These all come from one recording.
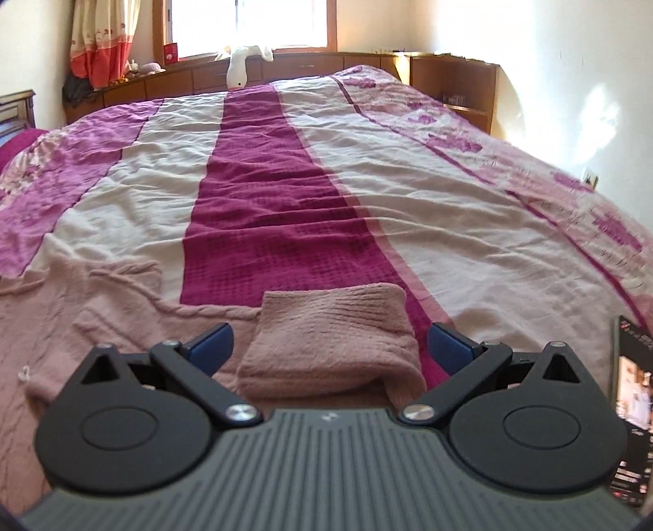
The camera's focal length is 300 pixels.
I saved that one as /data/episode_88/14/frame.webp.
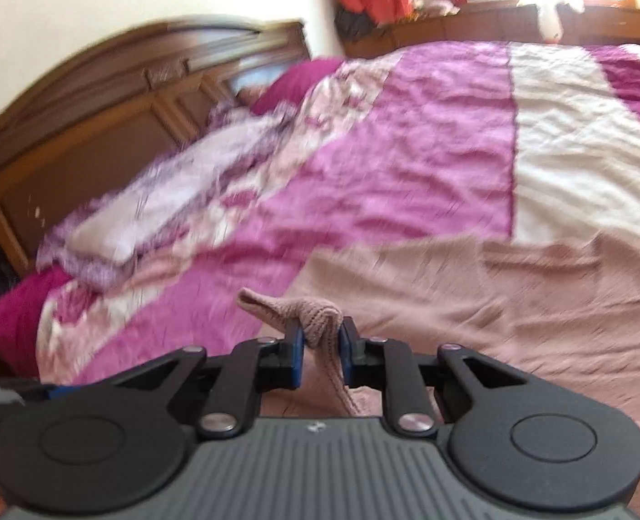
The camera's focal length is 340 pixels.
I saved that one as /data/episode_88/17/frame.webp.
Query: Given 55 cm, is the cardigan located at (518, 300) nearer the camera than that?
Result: Yes
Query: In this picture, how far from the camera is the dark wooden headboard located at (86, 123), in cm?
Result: Depth: 89.9 cm.
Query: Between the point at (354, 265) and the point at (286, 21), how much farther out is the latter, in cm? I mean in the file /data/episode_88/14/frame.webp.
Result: Depth difference is 183.8 cm.
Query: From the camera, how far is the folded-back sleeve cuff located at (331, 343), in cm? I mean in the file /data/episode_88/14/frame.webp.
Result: 15.4 cm from the camera.
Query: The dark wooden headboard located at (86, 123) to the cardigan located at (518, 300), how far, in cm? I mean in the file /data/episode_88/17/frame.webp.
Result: The distance is about 127.9 cm.
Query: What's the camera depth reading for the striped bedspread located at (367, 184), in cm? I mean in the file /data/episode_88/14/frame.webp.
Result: Close to 36.9 cm.
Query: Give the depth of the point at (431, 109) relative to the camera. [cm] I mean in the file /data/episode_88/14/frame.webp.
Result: 84.1 cm, roughly.
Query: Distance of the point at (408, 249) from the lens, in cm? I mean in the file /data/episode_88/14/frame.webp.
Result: Looks like 26.7 cm.
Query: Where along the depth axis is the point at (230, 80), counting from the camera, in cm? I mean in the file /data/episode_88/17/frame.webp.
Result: Roughly 133.2 cm.
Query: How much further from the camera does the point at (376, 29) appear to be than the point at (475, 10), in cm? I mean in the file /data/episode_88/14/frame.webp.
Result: Roughly 75.9 cm.
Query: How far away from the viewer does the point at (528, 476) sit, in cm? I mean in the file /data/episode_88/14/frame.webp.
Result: Around 3.3 cm.
